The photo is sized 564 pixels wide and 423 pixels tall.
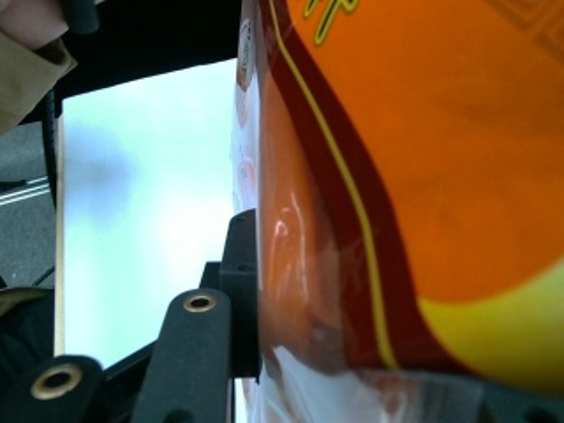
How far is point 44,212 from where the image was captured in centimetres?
124.6

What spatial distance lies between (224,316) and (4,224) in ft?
4.757

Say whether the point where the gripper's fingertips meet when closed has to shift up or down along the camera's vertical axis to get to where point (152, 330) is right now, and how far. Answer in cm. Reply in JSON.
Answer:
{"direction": "down", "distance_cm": 8.3}

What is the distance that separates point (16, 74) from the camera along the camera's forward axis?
29.6 centimetres

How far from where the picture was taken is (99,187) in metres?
0.381

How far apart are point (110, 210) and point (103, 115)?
0.158m

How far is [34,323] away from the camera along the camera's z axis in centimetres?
38.9

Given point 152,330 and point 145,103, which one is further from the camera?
point 145,103

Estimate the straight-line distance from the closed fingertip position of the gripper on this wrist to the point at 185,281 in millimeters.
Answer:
221

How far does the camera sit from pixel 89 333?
0.939ft

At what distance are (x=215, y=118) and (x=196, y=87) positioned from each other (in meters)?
0.074

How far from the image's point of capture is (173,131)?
0.430 m

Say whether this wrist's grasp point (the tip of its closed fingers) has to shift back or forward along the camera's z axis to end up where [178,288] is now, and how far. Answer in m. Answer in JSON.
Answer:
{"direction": "forward", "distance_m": 0.194}

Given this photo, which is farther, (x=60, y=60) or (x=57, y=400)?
(x=60, y=60)

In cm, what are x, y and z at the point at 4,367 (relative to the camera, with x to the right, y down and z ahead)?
(-25.6, 14.4, 34.2)

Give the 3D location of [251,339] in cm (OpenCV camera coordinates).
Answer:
(-0.7, 3.0, 8.9)

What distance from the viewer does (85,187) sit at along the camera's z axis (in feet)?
1.254

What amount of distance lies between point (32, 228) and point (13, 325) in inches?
38.43

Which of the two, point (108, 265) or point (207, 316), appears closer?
point (207, 316)

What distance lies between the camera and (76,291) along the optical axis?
0.309 metres

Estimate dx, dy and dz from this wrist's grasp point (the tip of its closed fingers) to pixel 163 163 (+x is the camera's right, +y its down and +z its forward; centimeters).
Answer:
(-13.0, -5.8, 28.7)

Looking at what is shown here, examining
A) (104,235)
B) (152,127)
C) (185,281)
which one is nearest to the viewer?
(185,281)

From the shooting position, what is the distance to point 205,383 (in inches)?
2.39

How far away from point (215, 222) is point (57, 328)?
15.2 cm

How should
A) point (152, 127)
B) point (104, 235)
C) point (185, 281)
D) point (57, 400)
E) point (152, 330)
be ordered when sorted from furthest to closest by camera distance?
point (152, 127), point (104, 235), point (185, 281), point (152, 330), point (57, 400)

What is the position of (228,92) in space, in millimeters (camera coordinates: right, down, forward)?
(-67, -147, 470)
